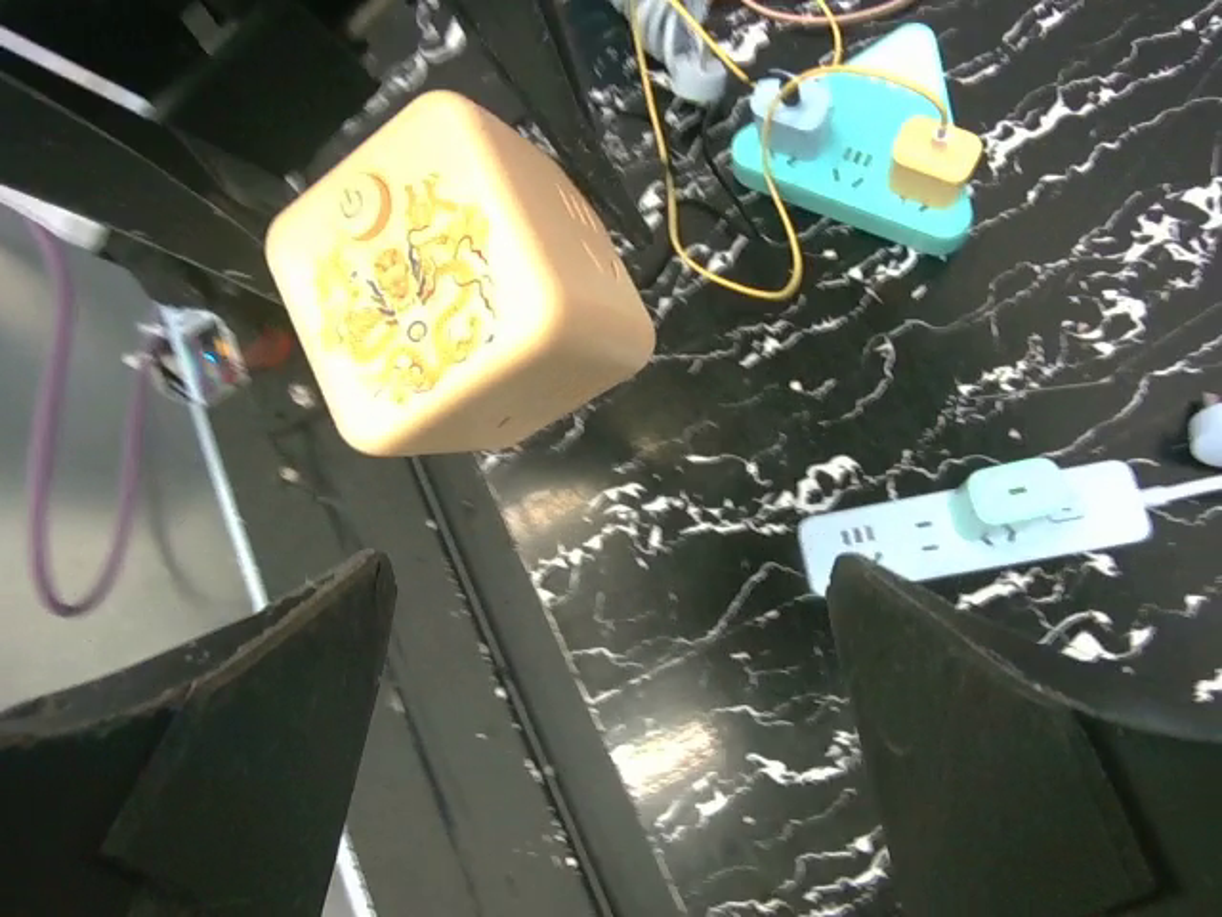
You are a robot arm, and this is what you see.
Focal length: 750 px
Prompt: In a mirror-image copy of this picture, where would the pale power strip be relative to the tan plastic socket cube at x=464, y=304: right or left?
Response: left

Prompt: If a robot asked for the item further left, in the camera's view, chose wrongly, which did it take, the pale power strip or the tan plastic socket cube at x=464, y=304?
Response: the pale power strip

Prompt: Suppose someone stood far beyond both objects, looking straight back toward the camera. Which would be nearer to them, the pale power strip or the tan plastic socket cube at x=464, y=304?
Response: the pale power strip

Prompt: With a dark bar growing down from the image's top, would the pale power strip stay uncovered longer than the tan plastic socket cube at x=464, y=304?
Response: yes

